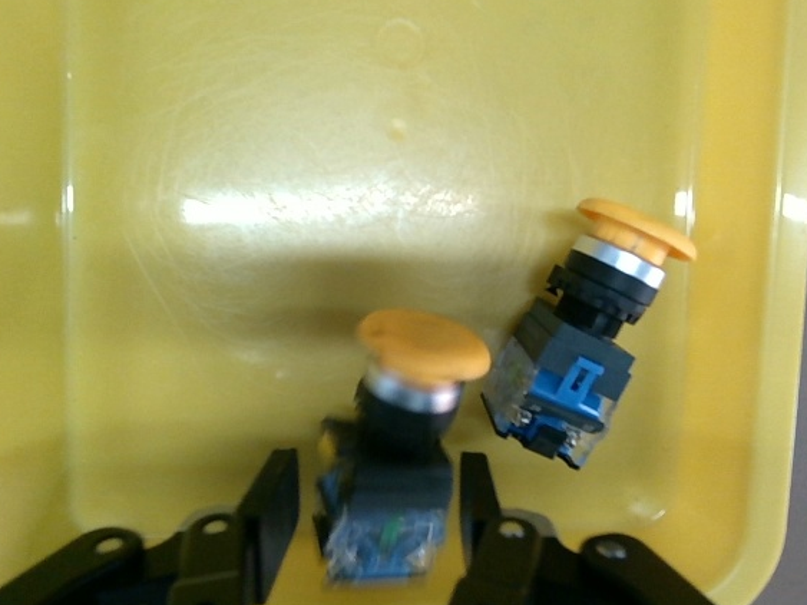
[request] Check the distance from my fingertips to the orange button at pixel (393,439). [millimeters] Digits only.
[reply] 20
